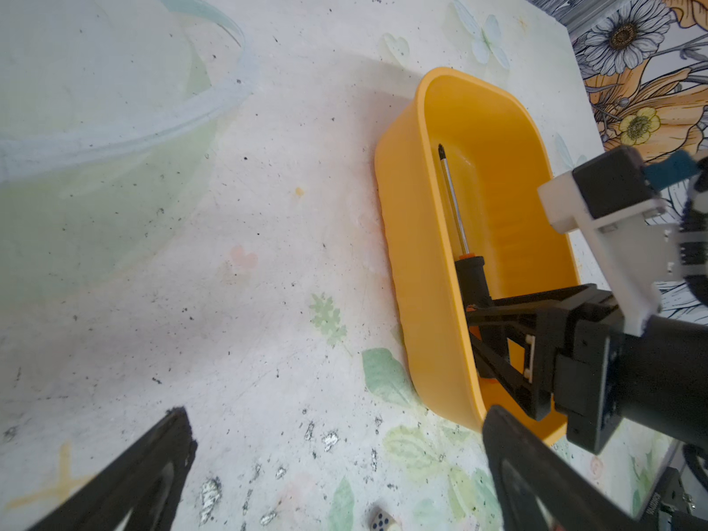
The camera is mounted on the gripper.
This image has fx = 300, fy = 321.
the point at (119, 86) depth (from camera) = 0.156 metres
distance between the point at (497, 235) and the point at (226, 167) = 0.268 metres
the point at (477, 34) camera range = 0.395 metres
